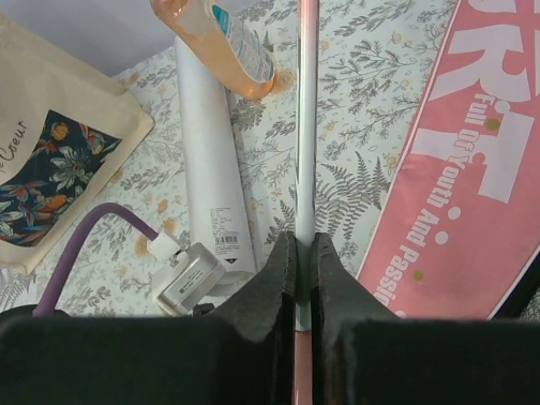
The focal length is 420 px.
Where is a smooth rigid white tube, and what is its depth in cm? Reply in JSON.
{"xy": [219, 223], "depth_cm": 44.4}
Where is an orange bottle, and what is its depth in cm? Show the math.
Position in the image: (228, 47)
Endpoints: (189, 46), (225, 10)
Size in pixels = √((225 − 189)² + (46 − 10)²) = 51 px
Real size ≈ 6.0 cm
Distance = focal length × real size / size in pixels = 420 × 6.0 / 51 = 49.4 cm
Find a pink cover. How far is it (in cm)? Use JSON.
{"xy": [537, 81], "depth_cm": 37.1}
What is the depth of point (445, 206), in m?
0.37
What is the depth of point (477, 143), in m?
0.38
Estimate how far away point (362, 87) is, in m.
0.49
